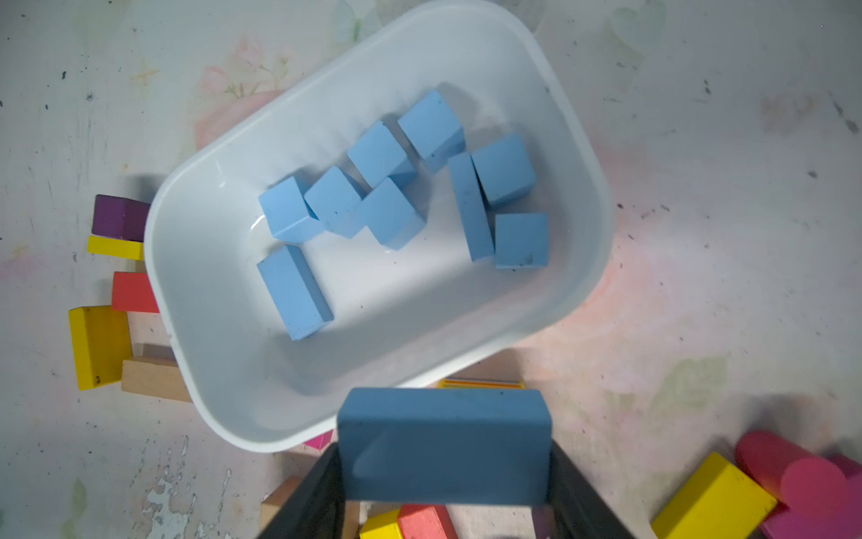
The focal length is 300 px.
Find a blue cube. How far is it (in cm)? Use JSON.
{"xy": [429, 124], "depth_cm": 18.9}
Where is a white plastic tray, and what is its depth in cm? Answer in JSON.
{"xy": [426, 309], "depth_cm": 21.5}
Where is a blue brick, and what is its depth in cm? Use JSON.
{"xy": [504, 169], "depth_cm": 18.1}
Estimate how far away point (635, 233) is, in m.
0.198
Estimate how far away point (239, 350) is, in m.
0.206
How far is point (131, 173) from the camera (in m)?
0.265
